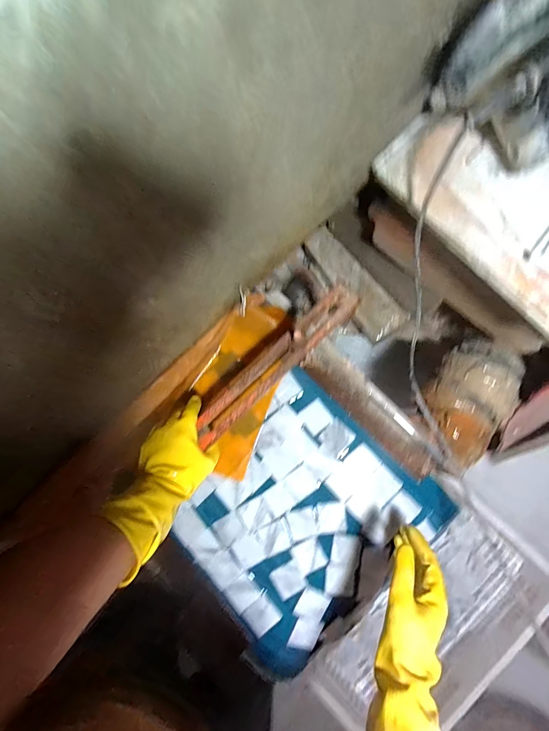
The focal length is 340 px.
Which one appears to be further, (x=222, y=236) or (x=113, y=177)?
(x=222, y=236)

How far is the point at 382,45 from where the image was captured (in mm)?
277

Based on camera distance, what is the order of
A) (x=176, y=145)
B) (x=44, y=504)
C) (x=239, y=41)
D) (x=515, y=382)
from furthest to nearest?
1. (x=515, y=382)
2. (x=44, y=504)
3. (x=176, y=145)
4. (x=239, y=41)

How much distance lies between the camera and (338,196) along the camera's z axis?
43.4 centimetres

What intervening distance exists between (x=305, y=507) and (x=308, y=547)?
0.061m

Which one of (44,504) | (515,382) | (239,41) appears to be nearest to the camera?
(239,41)

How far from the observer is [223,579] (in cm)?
55.0

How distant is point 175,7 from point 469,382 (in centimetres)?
64.8

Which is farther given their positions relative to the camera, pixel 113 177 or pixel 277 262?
pixel 277 262

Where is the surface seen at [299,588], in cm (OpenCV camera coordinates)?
(4.0, 35.4, 54.7)

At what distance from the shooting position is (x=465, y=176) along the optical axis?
0.403m

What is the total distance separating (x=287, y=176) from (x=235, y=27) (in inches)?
5.53

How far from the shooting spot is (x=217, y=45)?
0.184 metres

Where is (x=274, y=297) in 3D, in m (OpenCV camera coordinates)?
(0.000, -0.124, 0.634)

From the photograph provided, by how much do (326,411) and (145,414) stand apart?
0.295 metres

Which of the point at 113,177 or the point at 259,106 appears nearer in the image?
the point at 113,177

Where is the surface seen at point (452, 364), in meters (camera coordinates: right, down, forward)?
(0.341, -0.001, 0.659)

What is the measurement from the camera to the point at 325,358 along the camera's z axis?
60.2cm

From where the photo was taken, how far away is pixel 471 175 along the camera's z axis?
1.321ft

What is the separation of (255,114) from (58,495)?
17.46 inches

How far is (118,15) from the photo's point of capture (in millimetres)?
146

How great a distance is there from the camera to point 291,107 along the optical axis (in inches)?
10.15

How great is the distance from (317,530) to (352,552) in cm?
6.2
